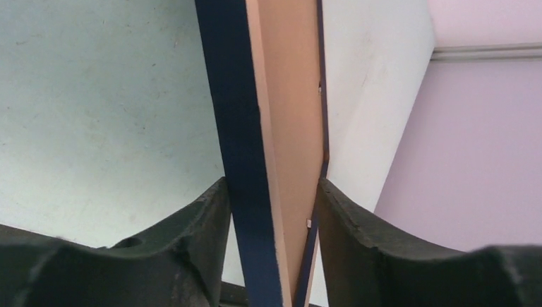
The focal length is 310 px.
Q1. Less than 79 cm from the camera: is that where point [353, 128] is?
A1. yep

Q2. Checking: how far is point [492, 218] from my camera right now in cm?
A2. approx. 58.9 cm

Q3. Find the depth of point [112, 101]. [cm]
A3. approx. 24.9 cm

Q4. Let me know the depth of point [213, 289]. [cm]
A4. approx. 10.6 cm

Q5. Tell which is farther away: point [22, 124] or point [524, 22].
A5. point [524, 22]

Q6. Let me know the depth of point [196, 305]. [cm]
A6. approx. 8.4 cm

